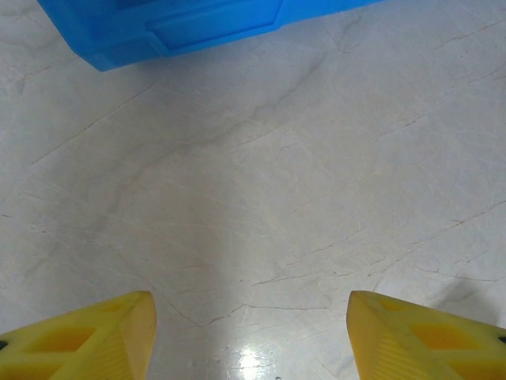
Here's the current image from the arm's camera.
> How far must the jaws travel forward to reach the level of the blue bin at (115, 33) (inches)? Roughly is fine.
4 inches
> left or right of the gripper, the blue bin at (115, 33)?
Left
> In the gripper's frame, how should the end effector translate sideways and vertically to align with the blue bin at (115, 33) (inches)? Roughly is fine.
3 inches left / 3 inches up
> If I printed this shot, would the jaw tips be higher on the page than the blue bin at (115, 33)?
No
